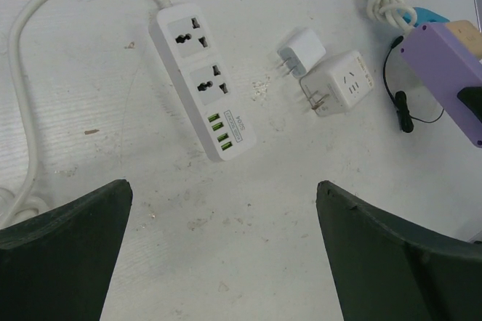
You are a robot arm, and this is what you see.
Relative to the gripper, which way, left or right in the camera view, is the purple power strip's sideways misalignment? right
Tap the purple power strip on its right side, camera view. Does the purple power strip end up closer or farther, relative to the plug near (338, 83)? closer
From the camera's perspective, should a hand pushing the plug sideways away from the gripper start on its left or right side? left
